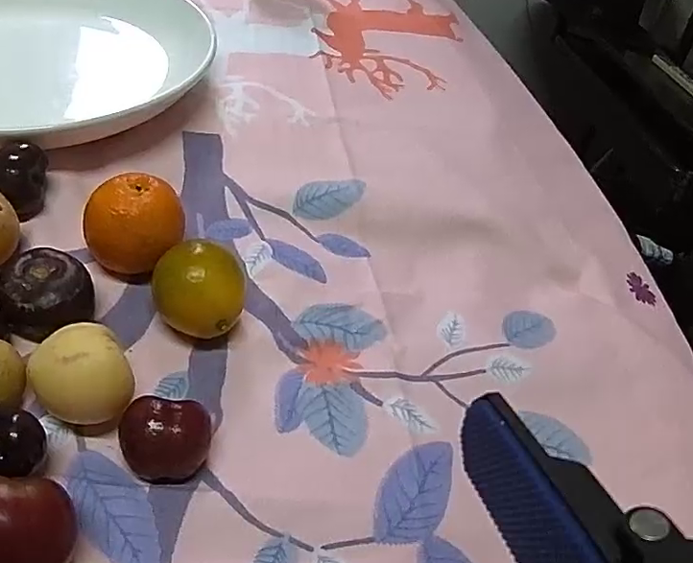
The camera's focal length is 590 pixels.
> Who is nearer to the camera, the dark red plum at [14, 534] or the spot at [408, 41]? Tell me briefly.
The closer one is the dark red plum at [14, 534].
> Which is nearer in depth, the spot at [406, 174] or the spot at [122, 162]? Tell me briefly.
the spot at [122, 162]
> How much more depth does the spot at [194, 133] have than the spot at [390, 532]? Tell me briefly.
Depth difference is 0.138 m.
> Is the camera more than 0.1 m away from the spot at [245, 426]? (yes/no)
Yes
